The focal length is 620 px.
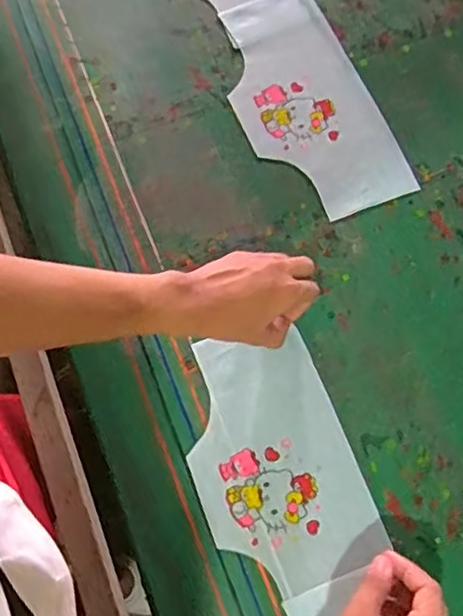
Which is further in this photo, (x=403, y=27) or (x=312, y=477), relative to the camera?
(x=403, y=27)

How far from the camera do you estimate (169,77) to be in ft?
2.40

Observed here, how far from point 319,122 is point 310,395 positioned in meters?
0.32

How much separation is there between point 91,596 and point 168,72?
0.58 m

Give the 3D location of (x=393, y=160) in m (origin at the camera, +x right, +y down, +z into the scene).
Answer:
(0.186, -0.171, 0.722)

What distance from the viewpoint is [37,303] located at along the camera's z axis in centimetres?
44.8

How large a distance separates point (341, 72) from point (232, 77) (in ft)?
0.44

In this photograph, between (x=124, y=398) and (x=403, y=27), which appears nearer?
(x=124, y=398)

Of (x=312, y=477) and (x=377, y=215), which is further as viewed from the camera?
(x=377, y=215)

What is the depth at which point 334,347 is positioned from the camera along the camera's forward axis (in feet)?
2.17

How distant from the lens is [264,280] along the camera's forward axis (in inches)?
22.79

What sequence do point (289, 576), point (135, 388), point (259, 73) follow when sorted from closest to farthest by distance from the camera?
point (289, 576), point (135, 388), point (259, 73)

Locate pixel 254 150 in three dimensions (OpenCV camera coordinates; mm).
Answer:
(27, -182, 714)

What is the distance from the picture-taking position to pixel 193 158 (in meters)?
0.71

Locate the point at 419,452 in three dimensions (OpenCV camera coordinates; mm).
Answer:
(186, 143, 632)

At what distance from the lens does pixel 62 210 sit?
26.70 inches

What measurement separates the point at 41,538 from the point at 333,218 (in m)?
0.44

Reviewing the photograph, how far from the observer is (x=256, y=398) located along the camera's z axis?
2.069 ft

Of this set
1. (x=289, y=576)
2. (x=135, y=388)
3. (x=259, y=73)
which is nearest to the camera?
(x=289, y=576)

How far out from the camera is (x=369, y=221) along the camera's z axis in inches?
27.49

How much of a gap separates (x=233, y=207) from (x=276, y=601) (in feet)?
1.32

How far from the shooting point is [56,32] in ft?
2.48

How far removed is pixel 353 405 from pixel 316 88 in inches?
14.82
